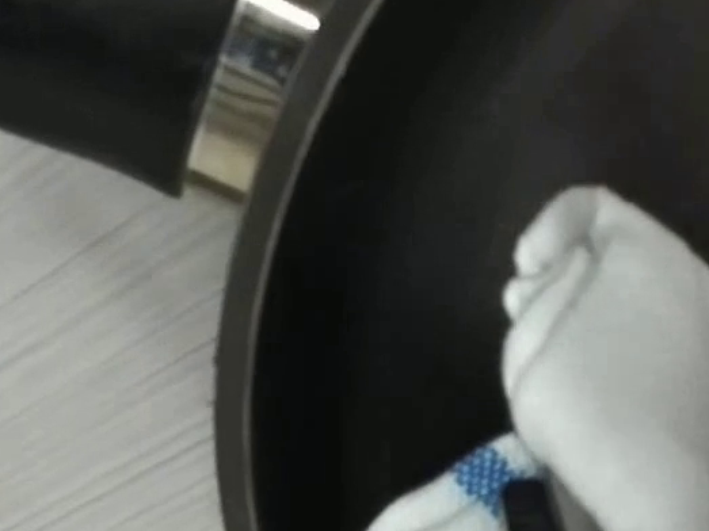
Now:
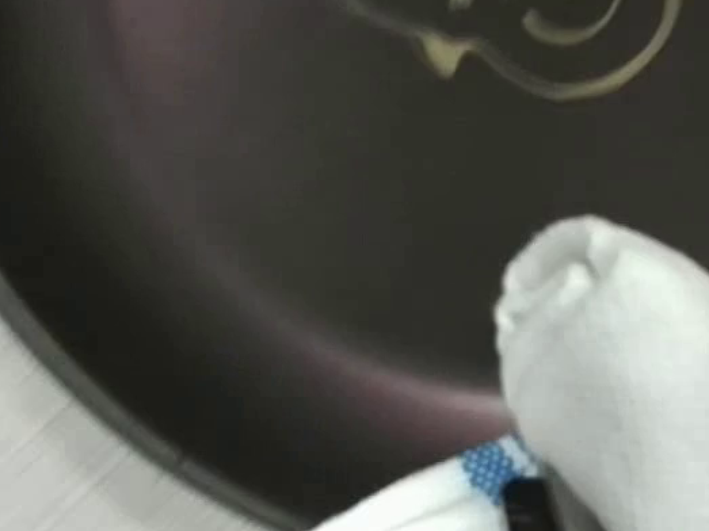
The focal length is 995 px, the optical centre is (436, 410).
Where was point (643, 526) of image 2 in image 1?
moved
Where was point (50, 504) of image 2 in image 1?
out of view
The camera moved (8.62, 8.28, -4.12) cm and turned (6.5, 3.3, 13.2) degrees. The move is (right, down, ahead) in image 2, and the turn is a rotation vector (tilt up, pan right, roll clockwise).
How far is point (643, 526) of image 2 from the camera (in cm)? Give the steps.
Same point in image 1: it moved, so can't triangulate
Depth ≈ 13.5 cm
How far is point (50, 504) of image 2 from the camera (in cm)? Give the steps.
Same point in image 1: out of view, so can't triangulate
Depth ≈ 30.6 cm
